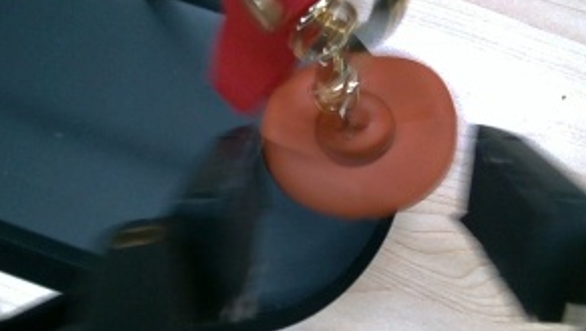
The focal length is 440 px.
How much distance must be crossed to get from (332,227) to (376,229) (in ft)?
0.071

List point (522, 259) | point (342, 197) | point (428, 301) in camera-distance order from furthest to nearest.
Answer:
1. point (428, 301)
2. point (342, 197)
3. point (522, 259)

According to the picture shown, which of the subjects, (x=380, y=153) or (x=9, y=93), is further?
(x=9, y=93)

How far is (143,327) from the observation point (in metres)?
0.055

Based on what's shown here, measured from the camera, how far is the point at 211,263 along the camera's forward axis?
76 millimetres

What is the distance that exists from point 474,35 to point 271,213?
13.9cm

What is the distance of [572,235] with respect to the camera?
67 millimetres

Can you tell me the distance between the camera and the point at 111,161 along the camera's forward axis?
0.734 feet

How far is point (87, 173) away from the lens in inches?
8.83

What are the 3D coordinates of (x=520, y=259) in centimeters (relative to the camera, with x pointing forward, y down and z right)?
(7.4, 1.7, 4.0)

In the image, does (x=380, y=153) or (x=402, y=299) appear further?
(x=402, y=299)

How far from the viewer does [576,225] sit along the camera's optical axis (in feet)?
0.219

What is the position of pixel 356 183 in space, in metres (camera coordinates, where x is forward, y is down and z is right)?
(0.103, 0.004, 0.015)

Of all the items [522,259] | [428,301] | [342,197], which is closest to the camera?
[522,259]

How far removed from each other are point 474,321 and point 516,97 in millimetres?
114

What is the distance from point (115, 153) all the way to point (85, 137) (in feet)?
0.057

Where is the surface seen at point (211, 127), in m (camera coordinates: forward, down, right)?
(0.221, -0.019, -0.040)

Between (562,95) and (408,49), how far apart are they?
8.3 cm

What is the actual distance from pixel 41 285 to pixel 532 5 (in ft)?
0.938

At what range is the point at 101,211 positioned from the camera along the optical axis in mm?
223

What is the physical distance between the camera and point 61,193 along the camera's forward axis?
225 millimetres

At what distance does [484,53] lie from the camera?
0.707 feet
